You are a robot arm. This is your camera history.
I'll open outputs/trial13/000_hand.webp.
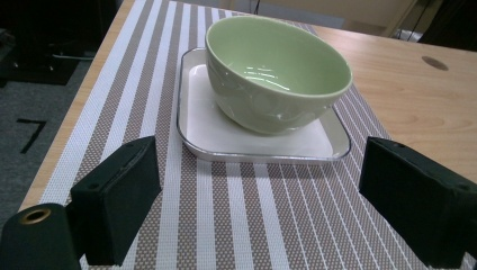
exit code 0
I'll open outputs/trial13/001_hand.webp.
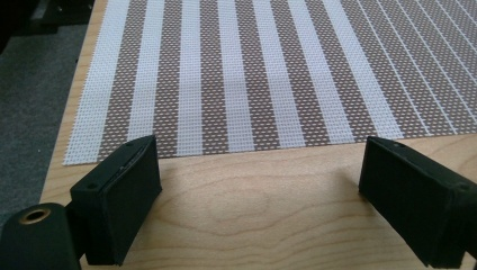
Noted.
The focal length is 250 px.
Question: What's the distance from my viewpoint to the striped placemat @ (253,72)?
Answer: 128 mm

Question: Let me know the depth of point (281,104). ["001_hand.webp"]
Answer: 118 mm

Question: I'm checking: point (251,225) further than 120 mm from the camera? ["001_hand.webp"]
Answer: no

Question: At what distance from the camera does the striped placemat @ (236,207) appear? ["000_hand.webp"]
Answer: 169 mm

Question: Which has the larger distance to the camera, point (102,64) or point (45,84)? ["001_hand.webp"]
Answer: point (45,84)

